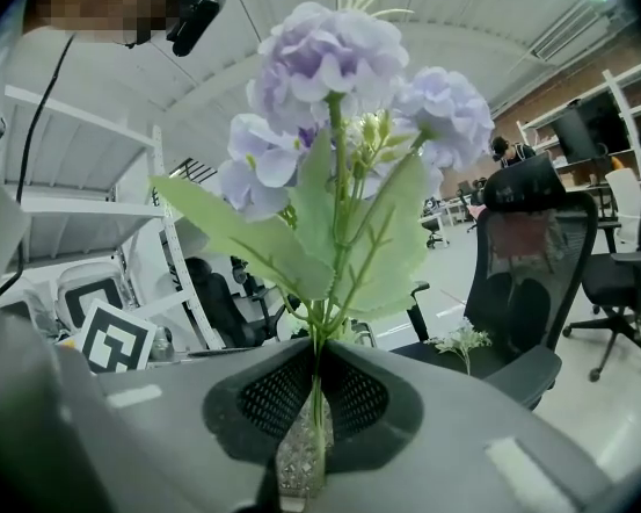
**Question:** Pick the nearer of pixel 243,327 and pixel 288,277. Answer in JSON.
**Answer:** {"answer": "pixel 288,277"}

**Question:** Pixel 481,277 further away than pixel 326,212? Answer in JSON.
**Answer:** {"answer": true}

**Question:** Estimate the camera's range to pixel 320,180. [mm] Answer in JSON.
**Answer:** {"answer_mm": 88}

